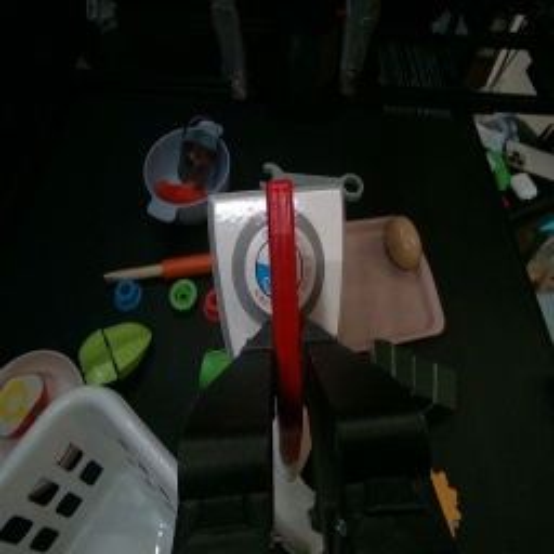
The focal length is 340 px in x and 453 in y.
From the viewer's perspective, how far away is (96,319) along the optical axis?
14.34 inches

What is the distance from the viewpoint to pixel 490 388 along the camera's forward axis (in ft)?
1.152

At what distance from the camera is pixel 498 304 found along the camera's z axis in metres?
0.394

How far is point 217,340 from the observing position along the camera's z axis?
1.155 feet

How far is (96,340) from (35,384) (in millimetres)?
62

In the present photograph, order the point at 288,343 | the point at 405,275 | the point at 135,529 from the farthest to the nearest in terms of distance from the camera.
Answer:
the point at 405,275 > the point at 135,529 > the point at 288,343

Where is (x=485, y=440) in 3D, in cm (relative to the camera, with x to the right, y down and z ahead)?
(20.3, 11.8, 32.9)

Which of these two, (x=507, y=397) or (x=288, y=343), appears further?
(x=507, y=397)

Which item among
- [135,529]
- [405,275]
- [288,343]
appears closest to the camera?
[288,343]

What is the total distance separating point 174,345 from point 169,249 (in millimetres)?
101

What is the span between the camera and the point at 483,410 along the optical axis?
34.1cm

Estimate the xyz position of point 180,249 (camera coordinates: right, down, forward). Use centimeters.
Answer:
(-11.7, -2.7, 40.9)

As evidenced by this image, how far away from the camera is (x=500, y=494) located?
0.309 m

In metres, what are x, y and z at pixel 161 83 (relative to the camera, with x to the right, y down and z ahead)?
(-0.193, -0.243, 0.557)

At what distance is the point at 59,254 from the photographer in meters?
0.401

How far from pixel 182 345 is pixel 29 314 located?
0.174 metres

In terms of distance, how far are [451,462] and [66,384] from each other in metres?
0.374

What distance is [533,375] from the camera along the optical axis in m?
0.360

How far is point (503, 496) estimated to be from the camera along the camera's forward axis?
1.013 feet

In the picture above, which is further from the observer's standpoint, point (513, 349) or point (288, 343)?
point (513, 349)

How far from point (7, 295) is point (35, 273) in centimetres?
3.1

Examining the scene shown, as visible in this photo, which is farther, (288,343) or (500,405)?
(500,405)

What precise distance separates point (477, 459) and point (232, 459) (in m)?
0.337
